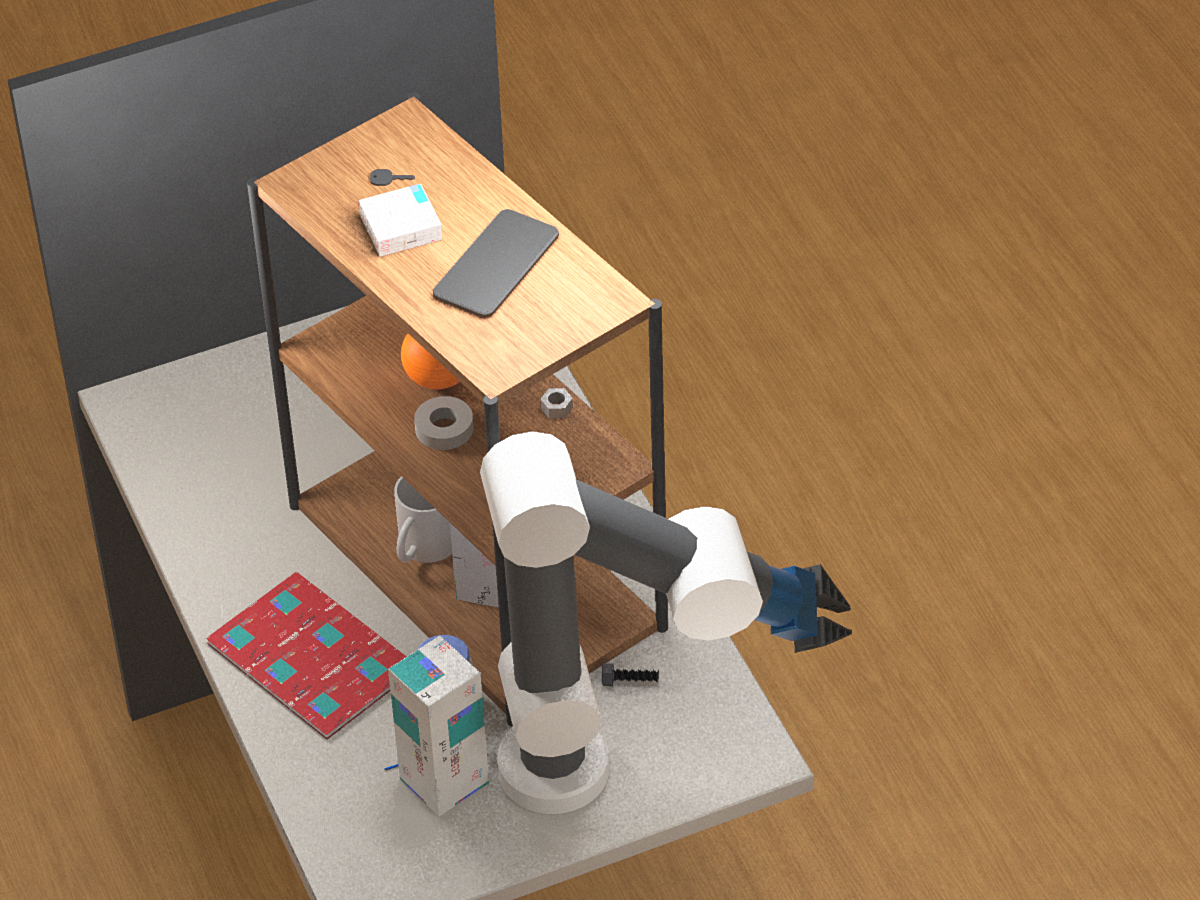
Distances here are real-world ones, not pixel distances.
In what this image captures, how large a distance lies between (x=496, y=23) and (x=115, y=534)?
1601mm

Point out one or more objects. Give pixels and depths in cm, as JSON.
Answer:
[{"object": "phone", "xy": [495, 263], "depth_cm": 407.3}, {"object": "bolt", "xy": [626, 675], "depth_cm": 436.4}]

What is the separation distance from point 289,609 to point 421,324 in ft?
1.89

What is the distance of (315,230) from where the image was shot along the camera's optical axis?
13.545 feet

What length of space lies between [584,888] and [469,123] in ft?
3.49

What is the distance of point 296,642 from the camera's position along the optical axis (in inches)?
174.10

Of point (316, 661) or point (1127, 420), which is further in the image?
point (1127, 420)

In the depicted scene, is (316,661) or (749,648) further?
(749,648)

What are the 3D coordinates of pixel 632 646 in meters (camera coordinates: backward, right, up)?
(-4.416, 0.039, -0.235)

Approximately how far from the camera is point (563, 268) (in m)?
4.08

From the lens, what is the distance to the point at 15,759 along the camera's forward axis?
5.17 meters

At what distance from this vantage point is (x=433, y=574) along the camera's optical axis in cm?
448.1

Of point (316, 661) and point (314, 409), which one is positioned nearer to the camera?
point (316, 661)

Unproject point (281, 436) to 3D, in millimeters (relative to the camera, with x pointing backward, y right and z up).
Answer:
(-4486, -386, 16)

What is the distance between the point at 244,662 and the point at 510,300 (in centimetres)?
63.9

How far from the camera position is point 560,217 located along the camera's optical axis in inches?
232.16

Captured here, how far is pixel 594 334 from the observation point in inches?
157.69

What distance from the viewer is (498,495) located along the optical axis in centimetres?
391.5
